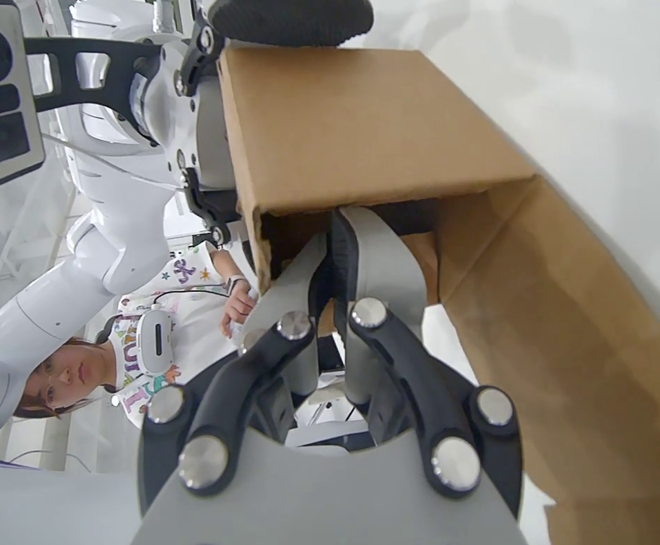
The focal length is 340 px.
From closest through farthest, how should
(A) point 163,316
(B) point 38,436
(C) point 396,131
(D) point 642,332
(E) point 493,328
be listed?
1. (D) point 642,332
2. (C) point 396,131
3. (E) point 493,328
4. (A) point 163,316
5. (B) point 38,436

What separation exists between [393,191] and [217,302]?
874 millimetres

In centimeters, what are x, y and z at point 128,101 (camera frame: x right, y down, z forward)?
(-12.5, -10.5, 19.6)

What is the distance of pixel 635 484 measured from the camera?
8.7cm

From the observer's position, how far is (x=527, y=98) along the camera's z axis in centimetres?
8.7

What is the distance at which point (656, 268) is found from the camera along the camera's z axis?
0.226ft

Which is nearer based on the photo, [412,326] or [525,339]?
[412,326]

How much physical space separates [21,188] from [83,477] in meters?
6.077

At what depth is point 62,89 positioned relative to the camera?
16.3cm

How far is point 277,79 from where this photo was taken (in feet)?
0.363

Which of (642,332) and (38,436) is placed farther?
(38,436)

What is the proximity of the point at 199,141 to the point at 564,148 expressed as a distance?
15.8 cm

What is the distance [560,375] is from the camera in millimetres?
104

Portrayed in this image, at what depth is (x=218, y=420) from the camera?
0.068 metres

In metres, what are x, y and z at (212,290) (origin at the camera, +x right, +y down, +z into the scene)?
(-0.316, 0.044, 0.927)

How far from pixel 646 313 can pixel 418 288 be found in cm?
5.4

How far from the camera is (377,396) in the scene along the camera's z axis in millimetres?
88

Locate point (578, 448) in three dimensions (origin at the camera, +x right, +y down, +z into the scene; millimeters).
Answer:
(79, 56, 105)

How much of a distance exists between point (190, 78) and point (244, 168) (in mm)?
87

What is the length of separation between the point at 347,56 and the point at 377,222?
7.3 cm

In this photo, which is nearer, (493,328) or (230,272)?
(493,328)

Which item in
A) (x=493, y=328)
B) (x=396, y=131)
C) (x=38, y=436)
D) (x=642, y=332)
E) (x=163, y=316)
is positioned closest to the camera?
(x=642, y=332)

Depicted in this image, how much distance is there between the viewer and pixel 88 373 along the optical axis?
79.8 cm
